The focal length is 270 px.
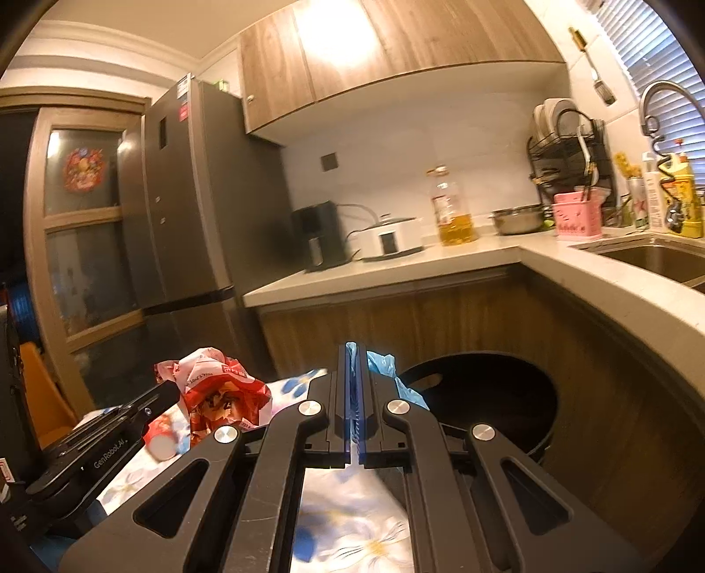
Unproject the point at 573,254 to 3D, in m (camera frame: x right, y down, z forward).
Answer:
(0.459, -0.069, 0.419)

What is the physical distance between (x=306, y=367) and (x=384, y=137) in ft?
3.795

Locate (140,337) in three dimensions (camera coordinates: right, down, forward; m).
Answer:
(-1.162, 0.272, 1.161)

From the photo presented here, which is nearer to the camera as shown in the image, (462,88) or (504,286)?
(504,286)

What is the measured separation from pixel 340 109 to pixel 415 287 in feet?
2.971

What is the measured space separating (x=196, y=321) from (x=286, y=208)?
0.767m

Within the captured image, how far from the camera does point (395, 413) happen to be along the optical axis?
77mm

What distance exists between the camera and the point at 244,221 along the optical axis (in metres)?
1.063

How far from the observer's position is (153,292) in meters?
1.041

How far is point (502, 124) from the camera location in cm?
103.8

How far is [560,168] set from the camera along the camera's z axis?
0.940 m

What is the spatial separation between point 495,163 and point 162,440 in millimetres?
1556

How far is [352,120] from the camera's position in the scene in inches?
49.26

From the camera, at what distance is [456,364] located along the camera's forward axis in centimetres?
37.0

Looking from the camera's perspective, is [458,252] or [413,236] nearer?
[458,252]

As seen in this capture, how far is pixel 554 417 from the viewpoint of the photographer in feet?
0.607
